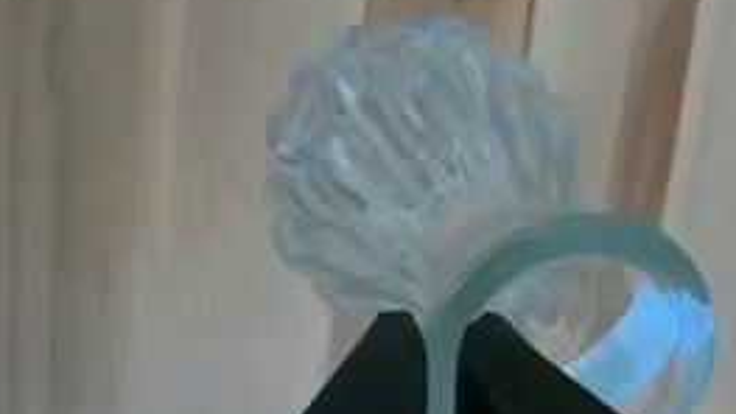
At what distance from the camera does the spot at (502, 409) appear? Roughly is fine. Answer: ~3 in
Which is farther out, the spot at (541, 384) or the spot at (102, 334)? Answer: The spot at (102, 334)
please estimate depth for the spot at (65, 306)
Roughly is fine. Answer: ~9 in
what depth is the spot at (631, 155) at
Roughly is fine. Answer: ~10 in
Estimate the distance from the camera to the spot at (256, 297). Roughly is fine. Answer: ~9 in
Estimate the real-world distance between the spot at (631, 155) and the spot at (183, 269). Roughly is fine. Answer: ~5 in
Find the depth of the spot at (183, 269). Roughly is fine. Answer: ~9 in
